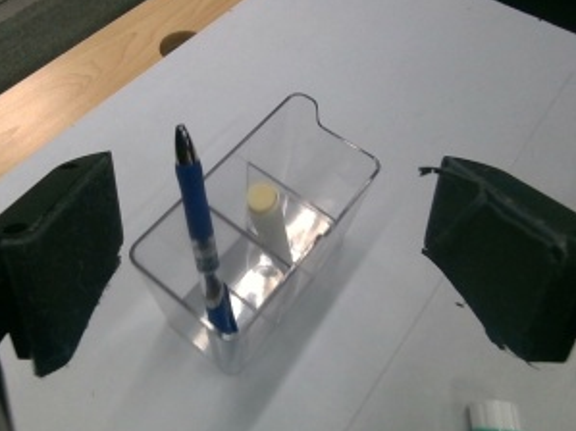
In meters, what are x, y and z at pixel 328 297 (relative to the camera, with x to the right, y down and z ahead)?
(0.026, 0.054, 0.280)

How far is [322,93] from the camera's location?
0.371 metres

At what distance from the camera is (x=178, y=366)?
0.248m

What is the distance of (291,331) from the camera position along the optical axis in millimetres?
266

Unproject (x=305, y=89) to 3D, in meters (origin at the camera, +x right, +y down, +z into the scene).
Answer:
(0.014, -0.111, 0.372)

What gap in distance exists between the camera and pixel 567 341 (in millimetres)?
80

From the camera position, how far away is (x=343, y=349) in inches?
10.41

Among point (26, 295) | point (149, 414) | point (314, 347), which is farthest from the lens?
point (314, 347)

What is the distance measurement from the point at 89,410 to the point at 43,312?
19.9cm

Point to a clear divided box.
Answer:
[320, 195]

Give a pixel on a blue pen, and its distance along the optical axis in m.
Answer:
[201,243], 0.193 m

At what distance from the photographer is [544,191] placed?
13.45 inches

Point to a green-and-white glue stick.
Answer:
(499, 426)

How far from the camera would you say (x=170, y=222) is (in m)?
0.188

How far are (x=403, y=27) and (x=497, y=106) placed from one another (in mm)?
120

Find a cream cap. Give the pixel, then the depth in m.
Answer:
(262, 193), 0.233 m

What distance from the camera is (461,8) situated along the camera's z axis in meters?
0.445

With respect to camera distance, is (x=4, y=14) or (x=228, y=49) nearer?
(x=228, y=49)

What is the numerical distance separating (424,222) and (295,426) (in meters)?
0.169

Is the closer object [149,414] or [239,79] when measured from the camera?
[149,414]

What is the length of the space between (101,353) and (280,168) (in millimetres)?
159
